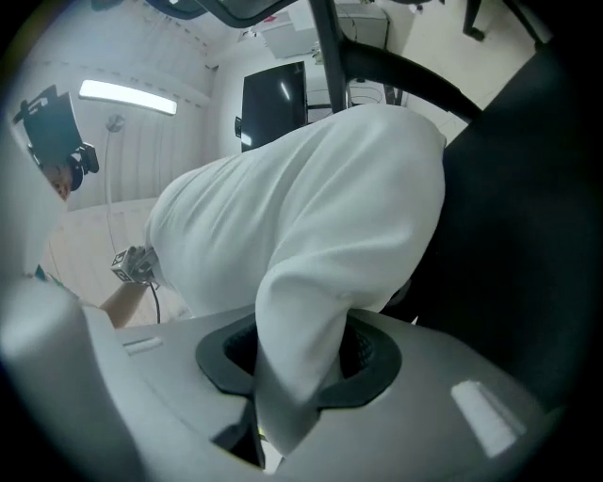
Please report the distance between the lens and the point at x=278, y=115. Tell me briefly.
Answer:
1.13 metres or so.
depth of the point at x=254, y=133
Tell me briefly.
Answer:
1.23 metres.
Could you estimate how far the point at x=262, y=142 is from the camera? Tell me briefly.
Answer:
1.24 metres.
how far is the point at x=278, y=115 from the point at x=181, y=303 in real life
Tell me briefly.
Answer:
Around 2.91 metres, point to point.
